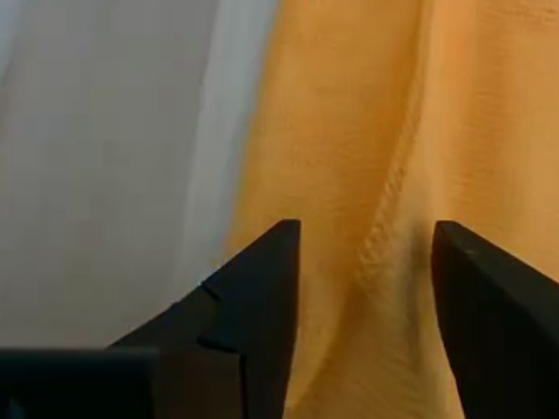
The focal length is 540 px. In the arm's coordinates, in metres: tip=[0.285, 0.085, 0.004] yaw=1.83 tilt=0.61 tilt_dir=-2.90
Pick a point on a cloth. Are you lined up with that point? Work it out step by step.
Cloth: at (364, 271)
Going straight down, the gripper lands at: (369, 249)
Error right in the image ≈ 0.000 m
Error up in the image ≈ -0.005 m
Image right, in the arm's axes = (cos(yaw), sin(yaw)) = (cos(1.83), sin(1.83)) = (-0.256, 0.967)
Image up, in the arm's axes = (-sin(yaw), cos(yaw)) = (-0.967, -0.256)
Move = error right · image right + error up · image up = 0.000 · (-0.256, 0.967) + (-0.005) · (-0.967, -0.256) = (0.005, 0.001) m
New position = tip + move = (0.285, 0.085) + (0.005, 0.001) = (0.290, 0.086) m
Distance to move = √(0.005² + 0.001²) = 0.005 m
Lined up (within 0.02 m)? 0.005 < 0.02, so yes
